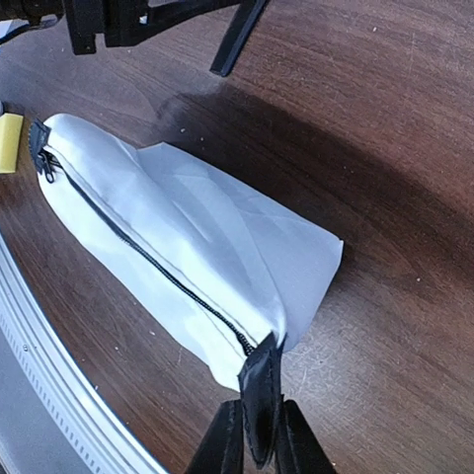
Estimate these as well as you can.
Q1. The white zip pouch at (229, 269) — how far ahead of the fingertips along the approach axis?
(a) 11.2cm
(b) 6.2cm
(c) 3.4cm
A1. (c) 3.4cm

